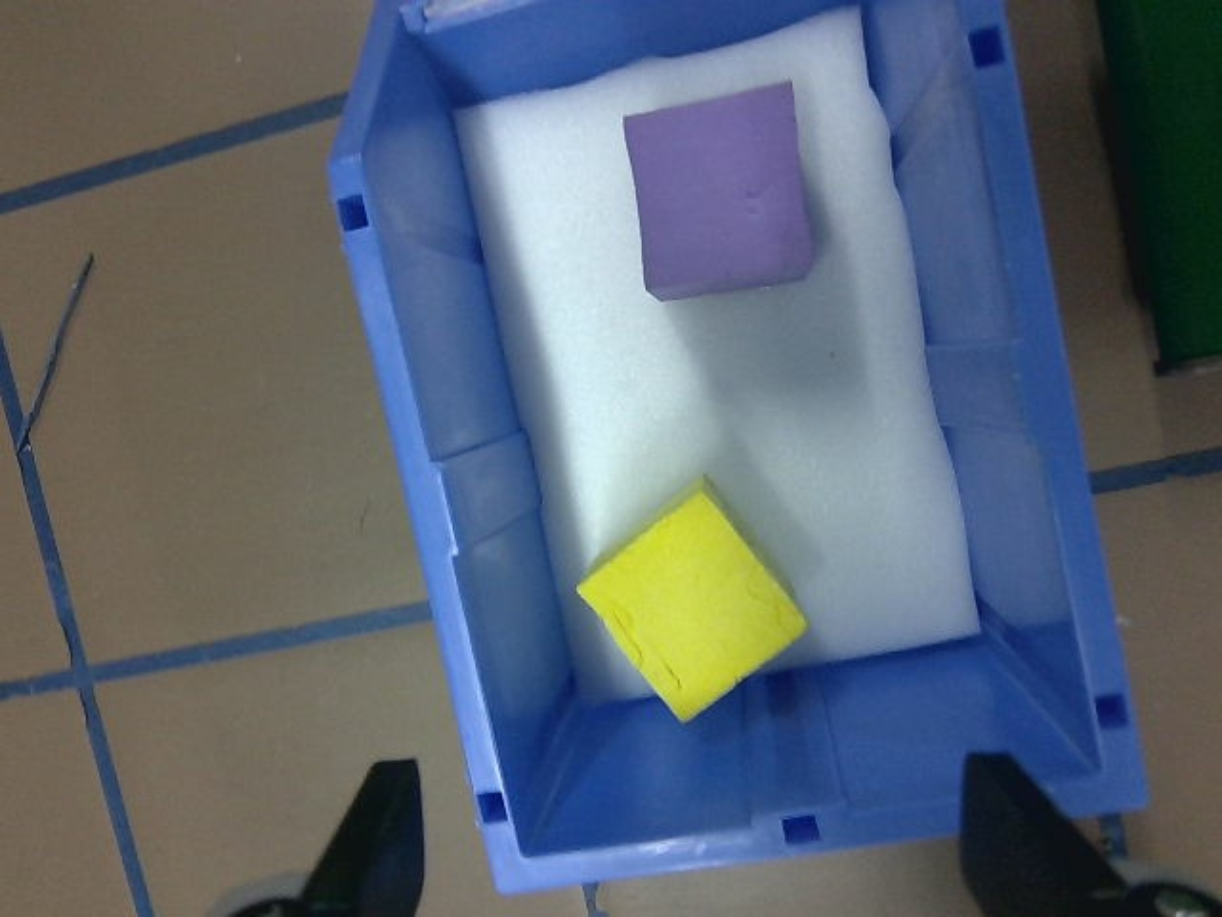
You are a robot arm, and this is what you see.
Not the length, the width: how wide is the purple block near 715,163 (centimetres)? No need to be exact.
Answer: Approx. 6 cm.
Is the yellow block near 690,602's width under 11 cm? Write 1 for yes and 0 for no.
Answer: 1
